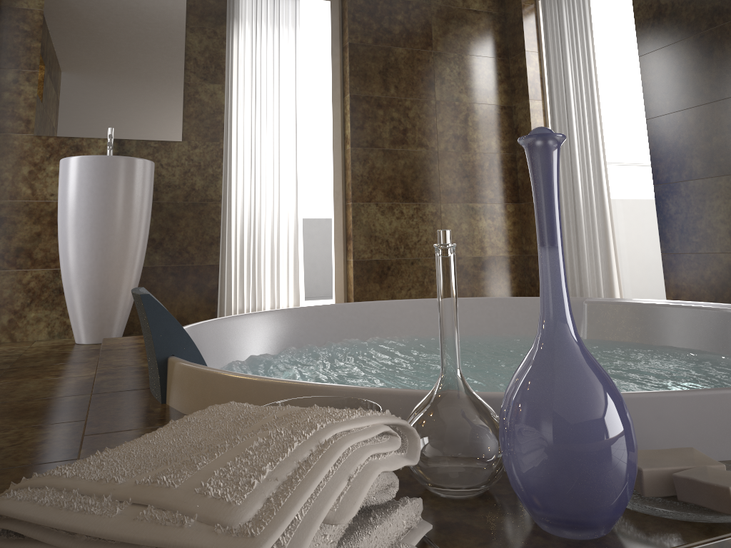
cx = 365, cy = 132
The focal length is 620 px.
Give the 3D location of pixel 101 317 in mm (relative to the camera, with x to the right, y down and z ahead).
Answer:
(-1272, 890, 2966)

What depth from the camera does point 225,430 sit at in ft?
2.07

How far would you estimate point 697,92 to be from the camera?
10.0ft

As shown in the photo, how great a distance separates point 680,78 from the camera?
3153 millimetres

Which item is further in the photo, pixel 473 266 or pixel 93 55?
pixel 473 266

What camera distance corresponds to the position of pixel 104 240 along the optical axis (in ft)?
9.75

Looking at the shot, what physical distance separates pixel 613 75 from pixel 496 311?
248cm

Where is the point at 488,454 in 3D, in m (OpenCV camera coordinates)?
(0.14, 0.36, 0.69)

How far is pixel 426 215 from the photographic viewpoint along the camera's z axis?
13.4 ft

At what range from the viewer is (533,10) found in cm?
450

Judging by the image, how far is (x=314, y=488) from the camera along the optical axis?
17.4 inches

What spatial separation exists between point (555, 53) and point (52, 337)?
11.0 ft

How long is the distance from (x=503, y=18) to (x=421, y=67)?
0.84 m

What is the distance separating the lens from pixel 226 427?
64cm

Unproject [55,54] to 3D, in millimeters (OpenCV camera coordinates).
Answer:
(-1730, -433, 3440)

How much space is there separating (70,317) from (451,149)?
99.0 inches

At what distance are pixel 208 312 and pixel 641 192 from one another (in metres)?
2.88

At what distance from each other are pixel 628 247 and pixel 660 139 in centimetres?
112

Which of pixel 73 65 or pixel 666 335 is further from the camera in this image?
pixel 73 65

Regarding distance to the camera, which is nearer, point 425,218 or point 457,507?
point 457,507

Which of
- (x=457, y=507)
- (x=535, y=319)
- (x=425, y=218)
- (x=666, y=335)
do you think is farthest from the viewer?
(x=425, y=218)

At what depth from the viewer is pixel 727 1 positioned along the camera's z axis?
2.92m

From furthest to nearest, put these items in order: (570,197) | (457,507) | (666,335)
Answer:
(570,197) → (666,335) → (457,507)
